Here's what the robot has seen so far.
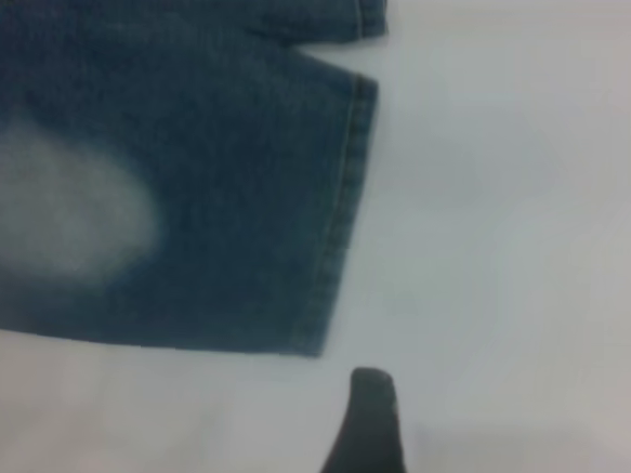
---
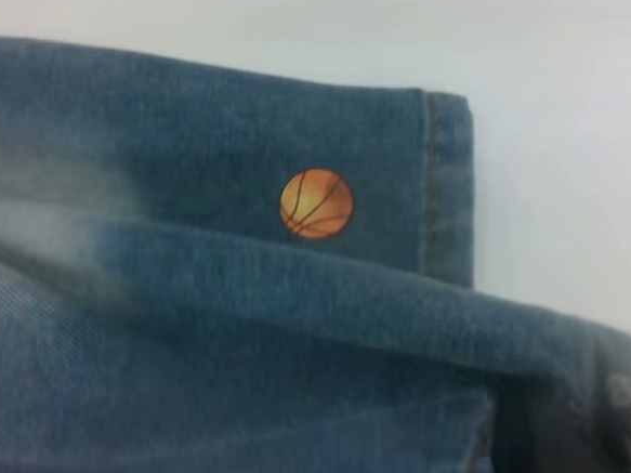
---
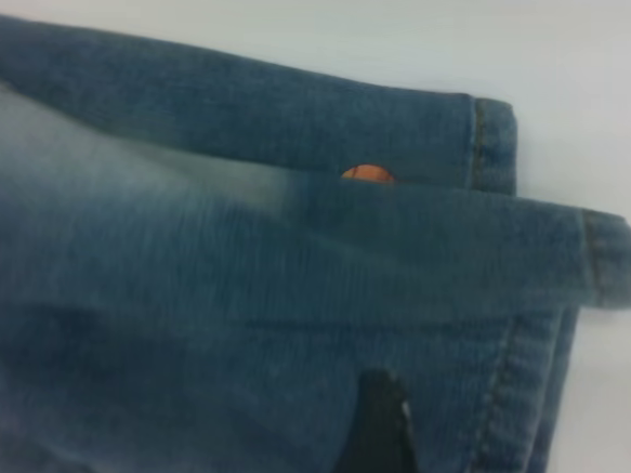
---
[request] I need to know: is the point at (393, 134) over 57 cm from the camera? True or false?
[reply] False
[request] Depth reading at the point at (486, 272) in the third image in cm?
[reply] Roughly 26.6 cm
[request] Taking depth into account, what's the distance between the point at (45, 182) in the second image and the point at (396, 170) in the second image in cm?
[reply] Roughly 14.6 cm
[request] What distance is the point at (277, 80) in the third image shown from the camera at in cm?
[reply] Roughly 31.6 cm
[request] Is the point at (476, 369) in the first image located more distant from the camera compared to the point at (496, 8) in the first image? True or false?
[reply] False
